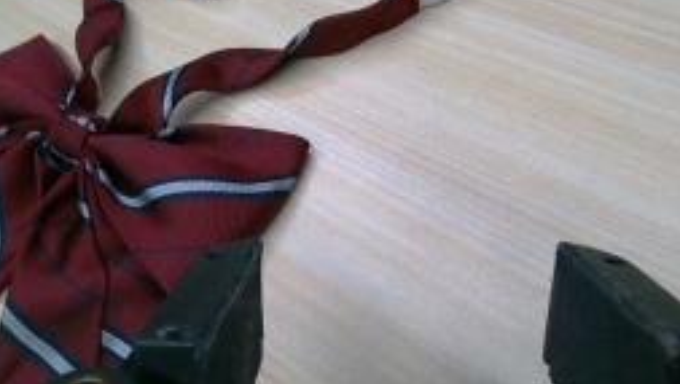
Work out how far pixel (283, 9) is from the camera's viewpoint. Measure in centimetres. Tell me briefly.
Seen from the camera, pixel (283, 9) lies at a depth of 20.6 centimetres.
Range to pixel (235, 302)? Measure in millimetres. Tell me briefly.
Relative to the camera, pixel (235, 302) sits at a depth of 81 millimetres.
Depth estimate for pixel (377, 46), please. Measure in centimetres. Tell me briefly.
Pixel (377, 46) lies at roughly 18.8 centimetres from the camera.
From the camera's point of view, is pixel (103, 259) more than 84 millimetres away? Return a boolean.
True
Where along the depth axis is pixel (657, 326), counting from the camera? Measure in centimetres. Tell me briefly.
The estimated depth of pixel (657, 326) from the camera is 6.8 centimetres.
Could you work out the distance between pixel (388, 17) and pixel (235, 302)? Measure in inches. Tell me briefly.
The actual distance between pixel (388, 17) and pixel (235, 302) is close to 5.2 inches.
